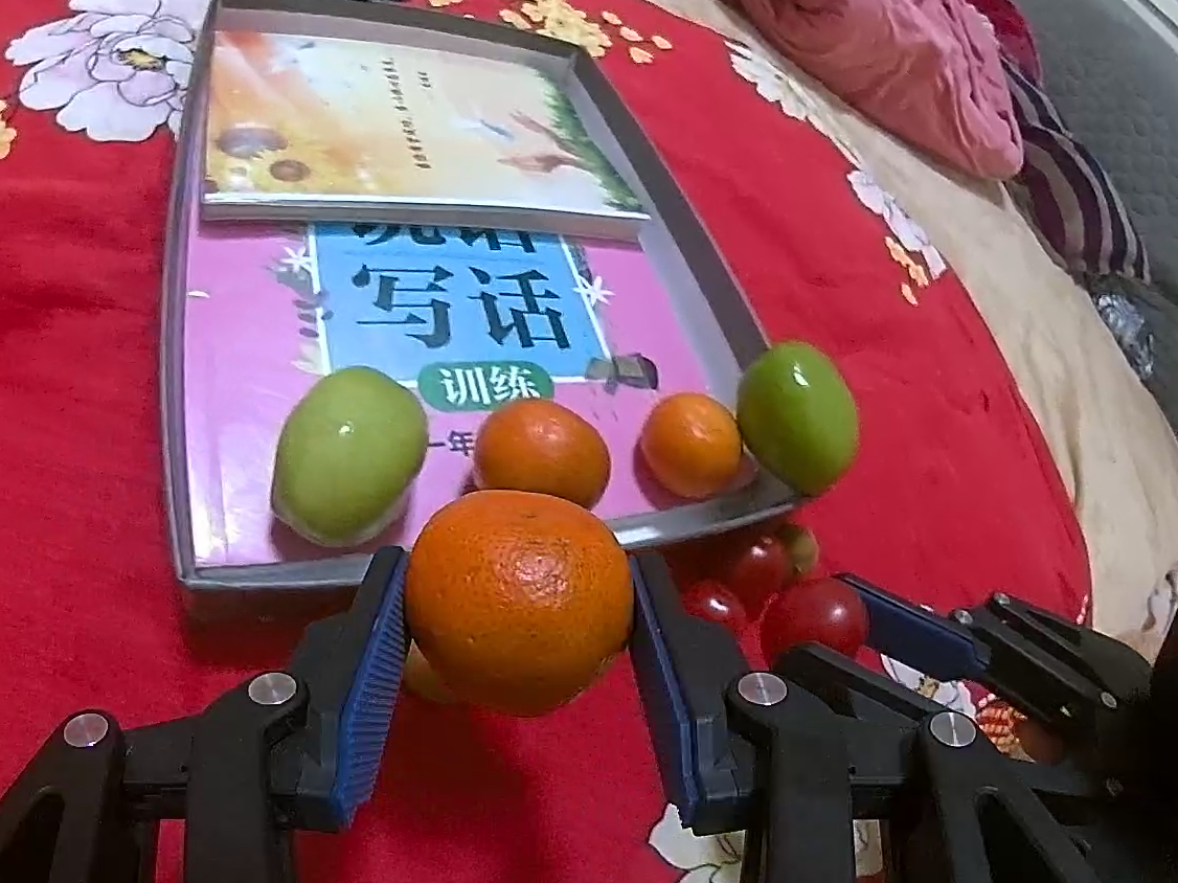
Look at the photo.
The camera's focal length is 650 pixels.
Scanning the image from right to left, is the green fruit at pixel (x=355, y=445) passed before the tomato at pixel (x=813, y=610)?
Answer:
no
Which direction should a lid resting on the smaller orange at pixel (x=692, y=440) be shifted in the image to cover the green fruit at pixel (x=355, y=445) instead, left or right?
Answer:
left
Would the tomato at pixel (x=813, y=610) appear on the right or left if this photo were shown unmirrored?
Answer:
right
